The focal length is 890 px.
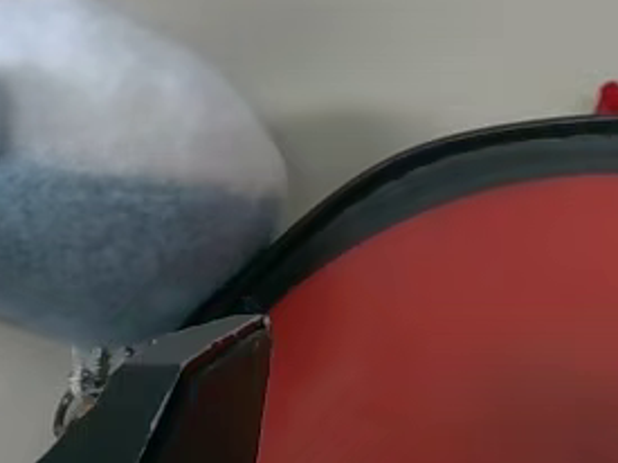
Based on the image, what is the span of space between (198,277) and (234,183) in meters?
0.021

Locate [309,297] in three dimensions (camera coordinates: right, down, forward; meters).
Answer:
(0.000, 0.013, 0.181)

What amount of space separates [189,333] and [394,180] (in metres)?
0.115

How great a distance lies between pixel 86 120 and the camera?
17.3 cm

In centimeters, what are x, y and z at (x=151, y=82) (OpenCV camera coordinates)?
(-3.1, -2.9, 18.1)

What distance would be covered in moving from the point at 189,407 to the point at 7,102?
0.112 metres

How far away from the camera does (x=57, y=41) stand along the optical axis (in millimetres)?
179

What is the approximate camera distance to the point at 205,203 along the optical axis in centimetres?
18.3

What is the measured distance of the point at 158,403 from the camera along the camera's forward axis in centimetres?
7.4

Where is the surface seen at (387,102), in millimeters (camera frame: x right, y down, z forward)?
(20, -33, 225)

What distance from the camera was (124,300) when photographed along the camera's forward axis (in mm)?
182

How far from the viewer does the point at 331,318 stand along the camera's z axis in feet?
0.576

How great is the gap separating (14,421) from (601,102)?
14.9 centimetres

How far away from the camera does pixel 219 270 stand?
0.192 m

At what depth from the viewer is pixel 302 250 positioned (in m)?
0.197

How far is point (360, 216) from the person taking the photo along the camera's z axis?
0.197m
